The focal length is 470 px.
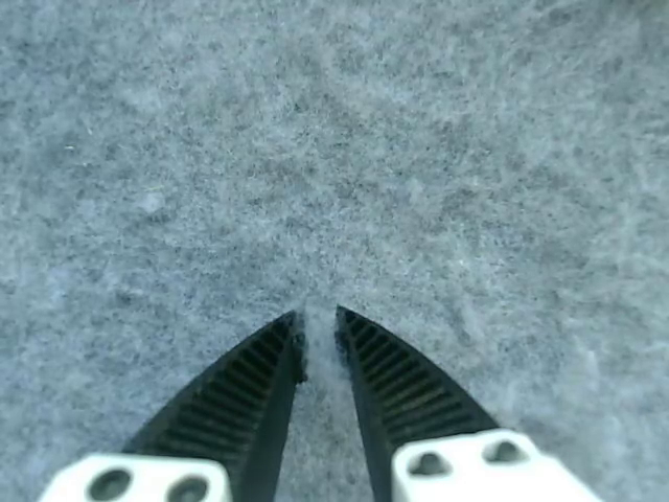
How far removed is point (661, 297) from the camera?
12.5 cm

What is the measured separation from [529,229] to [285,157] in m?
0.070

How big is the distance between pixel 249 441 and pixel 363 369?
3.0 centimetres

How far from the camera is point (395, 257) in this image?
130 mm

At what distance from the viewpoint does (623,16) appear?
0.129 metres

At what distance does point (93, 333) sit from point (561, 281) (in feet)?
0.428

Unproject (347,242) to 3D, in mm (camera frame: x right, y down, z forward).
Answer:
(4, -3, 131)

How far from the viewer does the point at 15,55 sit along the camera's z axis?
5.52 inches

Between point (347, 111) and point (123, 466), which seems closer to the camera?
point (123, 466)

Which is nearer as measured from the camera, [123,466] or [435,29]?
[123,466]

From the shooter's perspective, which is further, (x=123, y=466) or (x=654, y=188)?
(x=654, y=188)

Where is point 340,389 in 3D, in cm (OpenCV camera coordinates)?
(0.2, 3.8, 13.0)

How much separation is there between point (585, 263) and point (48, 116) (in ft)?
0.516

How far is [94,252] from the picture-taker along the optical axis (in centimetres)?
13.6

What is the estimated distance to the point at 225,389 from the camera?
95 mm

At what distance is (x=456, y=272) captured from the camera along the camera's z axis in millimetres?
129

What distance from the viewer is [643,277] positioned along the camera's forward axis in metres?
0.126

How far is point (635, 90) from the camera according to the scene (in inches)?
5.05

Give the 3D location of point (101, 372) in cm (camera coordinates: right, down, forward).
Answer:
(-6.5, 3.4, 13.4)

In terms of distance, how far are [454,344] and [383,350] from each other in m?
0.030

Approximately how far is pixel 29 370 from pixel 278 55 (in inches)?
4.52
